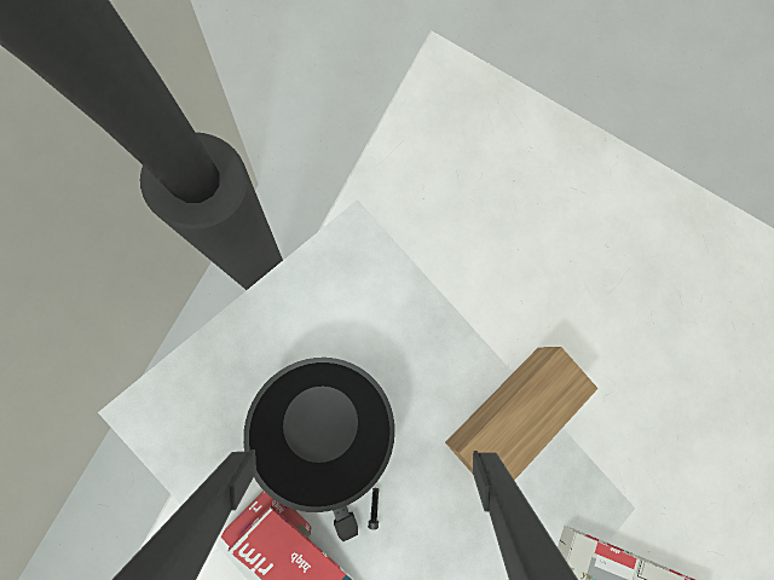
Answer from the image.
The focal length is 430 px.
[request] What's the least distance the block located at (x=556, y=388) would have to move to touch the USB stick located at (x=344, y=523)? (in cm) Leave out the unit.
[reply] 10.1
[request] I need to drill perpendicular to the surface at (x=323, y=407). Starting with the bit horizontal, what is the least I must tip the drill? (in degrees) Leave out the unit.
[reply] 90
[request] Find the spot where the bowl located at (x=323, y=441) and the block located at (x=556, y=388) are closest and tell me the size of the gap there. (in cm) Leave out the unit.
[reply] 5.7
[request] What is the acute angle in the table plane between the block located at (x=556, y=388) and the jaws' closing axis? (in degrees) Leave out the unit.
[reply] 42
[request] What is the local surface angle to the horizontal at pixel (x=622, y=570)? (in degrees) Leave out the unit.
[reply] 0
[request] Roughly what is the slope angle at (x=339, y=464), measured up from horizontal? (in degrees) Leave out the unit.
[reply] 52
